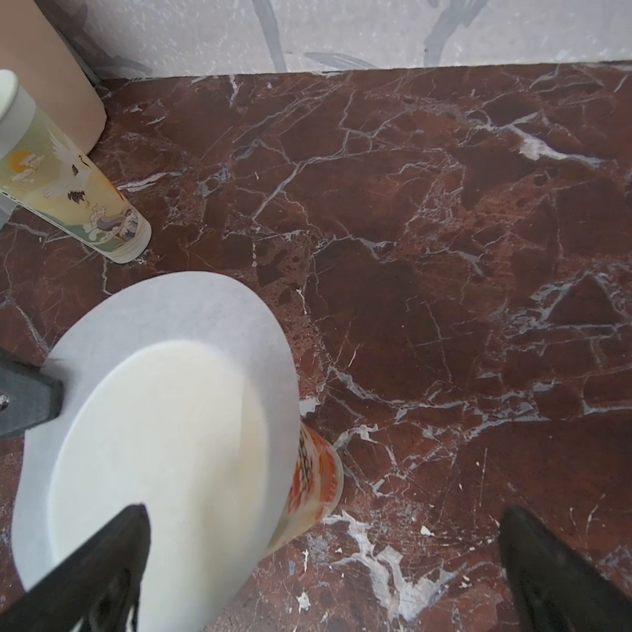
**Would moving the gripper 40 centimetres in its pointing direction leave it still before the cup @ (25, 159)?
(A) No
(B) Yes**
A

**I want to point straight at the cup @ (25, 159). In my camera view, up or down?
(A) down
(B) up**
B

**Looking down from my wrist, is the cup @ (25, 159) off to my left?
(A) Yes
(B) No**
A

